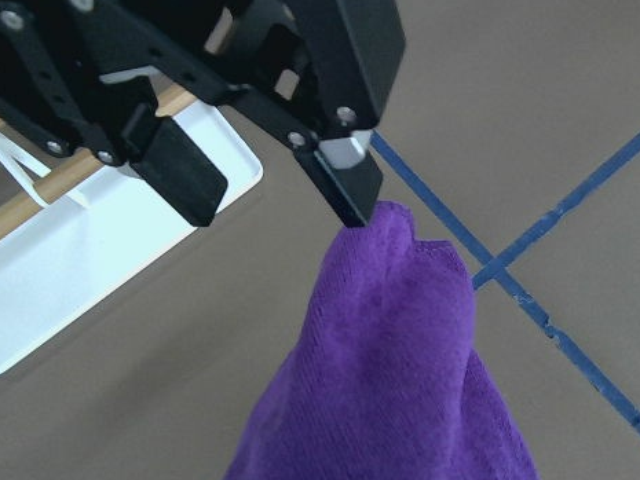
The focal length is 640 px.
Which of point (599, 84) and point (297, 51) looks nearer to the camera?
point (297, 51)

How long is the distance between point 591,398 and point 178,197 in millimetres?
305

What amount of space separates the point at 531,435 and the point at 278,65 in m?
0.317

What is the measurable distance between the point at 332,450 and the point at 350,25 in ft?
0.355

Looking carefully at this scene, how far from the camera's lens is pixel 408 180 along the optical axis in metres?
0.456

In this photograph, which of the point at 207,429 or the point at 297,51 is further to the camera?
the point at 207,429

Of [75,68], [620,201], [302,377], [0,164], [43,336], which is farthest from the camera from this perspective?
[0,164]

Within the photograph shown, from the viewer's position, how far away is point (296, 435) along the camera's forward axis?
17.4cm

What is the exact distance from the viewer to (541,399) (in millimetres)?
397

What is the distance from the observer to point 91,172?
1.252ft

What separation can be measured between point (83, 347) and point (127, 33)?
349mm

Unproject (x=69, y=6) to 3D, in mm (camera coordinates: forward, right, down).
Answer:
(144, -56, -53)

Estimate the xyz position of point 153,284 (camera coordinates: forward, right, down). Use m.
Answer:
(0.459, -0.118, 0.031)

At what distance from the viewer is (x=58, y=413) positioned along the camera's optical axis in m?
0.439

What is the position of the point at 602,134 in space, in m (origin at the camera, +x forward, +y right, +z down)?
(0.446, 0.202, -0.076)

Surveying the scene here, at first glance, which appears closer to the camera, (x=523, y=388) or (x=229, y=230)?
(x=523, y=388)

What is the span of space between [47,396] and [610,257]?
1.285 ft

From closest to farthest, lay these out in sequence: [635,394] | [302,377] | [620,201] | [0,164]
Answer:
1. [302,377]
2. [635,394]
3. [620,201]
4. [0,164]

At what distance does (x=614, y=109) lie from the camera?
0.450 meters

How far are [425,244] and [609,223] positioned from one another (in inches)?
9.93

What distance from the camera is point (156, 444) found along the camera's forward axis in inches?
16.67

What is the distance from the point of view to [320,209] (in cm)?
45.9

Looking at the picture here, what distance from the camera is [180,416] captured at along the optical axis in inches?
16.81
